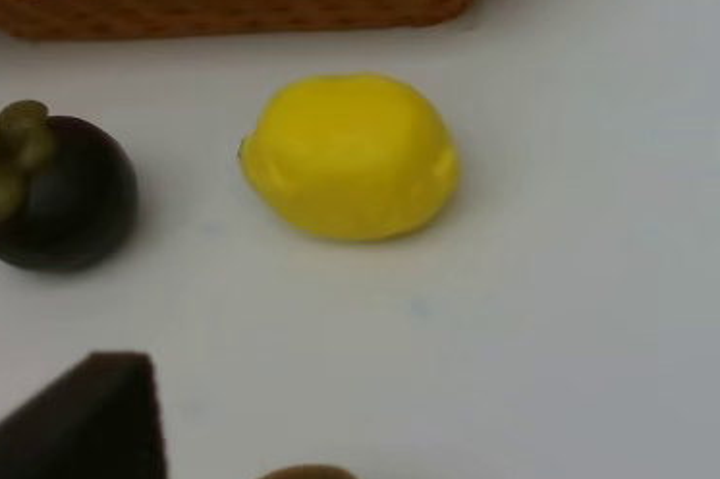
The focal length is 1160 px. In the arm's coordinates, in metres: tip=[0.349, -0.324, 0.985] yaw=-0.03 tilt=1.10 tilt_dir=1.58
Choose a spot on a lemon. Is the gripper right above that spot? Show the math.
Lemon: pixel (348, 159)
Going straight down, the gripper lands: below the picture
Offset right in the picture ≈ -0.091 m
Offset up in the picture ≈ 0.213 m
Picture right, in the arm's axes = (cos(yaw), sin(yaw)) = (cos(-0.03), sin(-0.03)) = (1.000, -0.030)
Picture up, in the arm's axes = (-sin(yaw), cos(yaw)) = (0.030, 1.000)
Move = offset right × picture right + offset up × picture up = -0.091 × (1.000, -0.030) + 0.213 × (0.030, 1.000) = (-0.085, 0.216) m
New position = tip + move = (0.349, -0.324) + (-0.085, 0.216) = (0.264, -0.108) m
Distance to move = √((-0.085)² + 0.216²) = 0.232 m
Lined up (within 0.02 m)? 0.232 ≥ 0.02, so no
